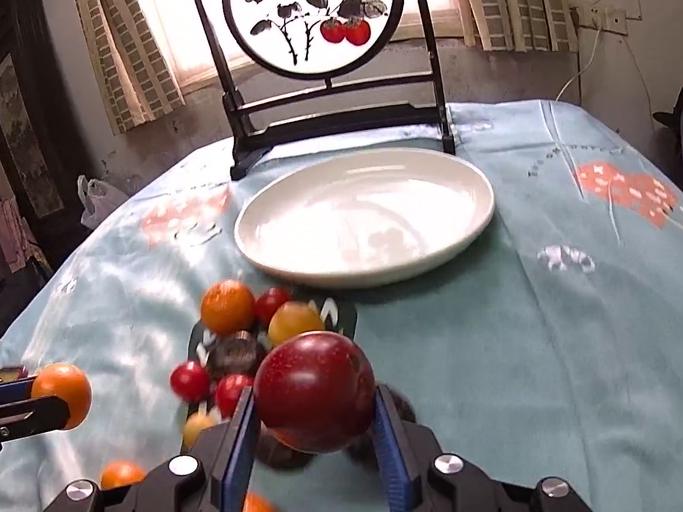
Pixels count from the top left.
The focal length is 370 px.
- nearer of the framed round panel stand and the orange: the orange
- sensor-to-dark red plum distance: 3.8 in
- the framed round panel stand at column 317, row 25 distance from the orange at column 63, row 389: 22.2 in
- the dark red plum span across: 1.4 in
